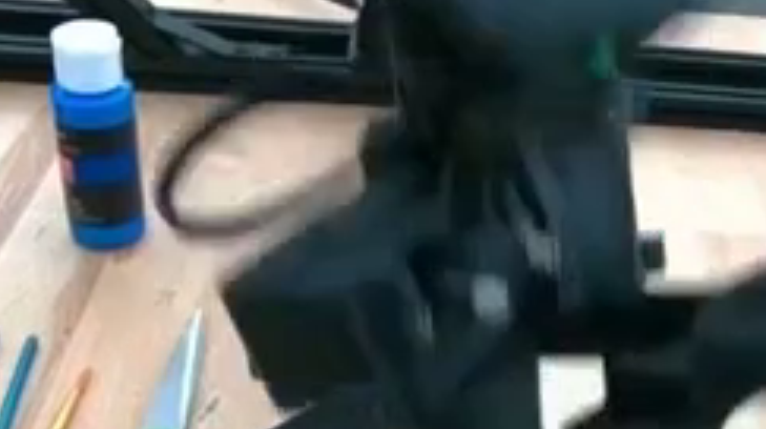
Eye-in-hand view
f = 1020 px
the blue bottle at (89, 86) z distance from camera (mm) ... 417
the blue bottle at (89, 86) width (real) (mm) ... 30
